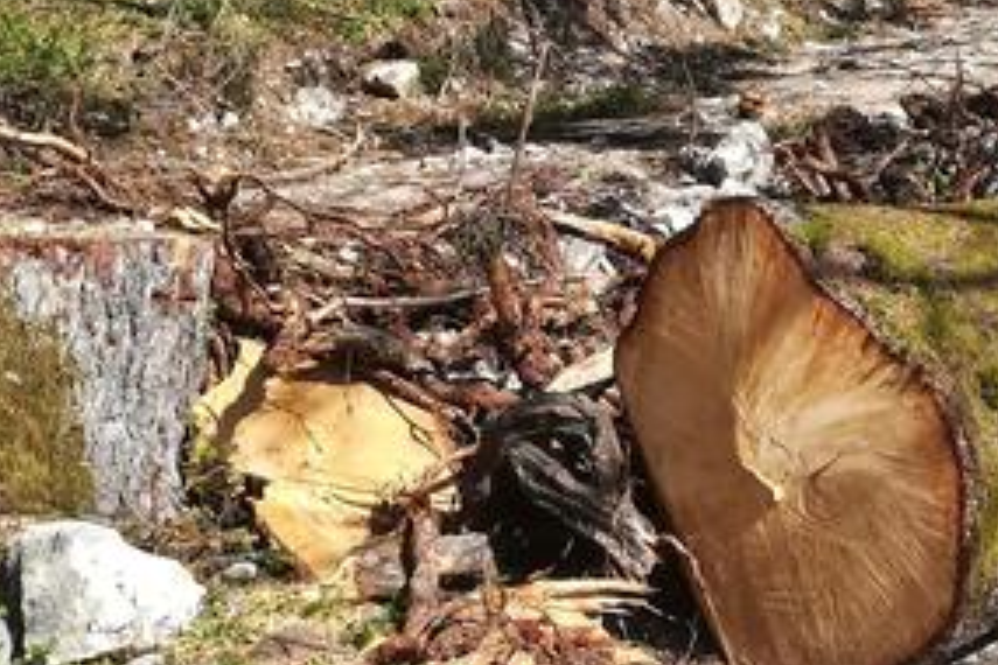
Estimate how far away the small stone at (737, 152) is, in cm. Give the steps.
Opposite edges: (689, 157), (774, 157)
Actual size ≈ 30.2 cm
Size in pixels = 774 − 689 = 85 px
Focal length ≈ 1680 px
Depth = focal length × actual size / size in pixels = 1680 × 30.2 / 85 = 596.9 cm
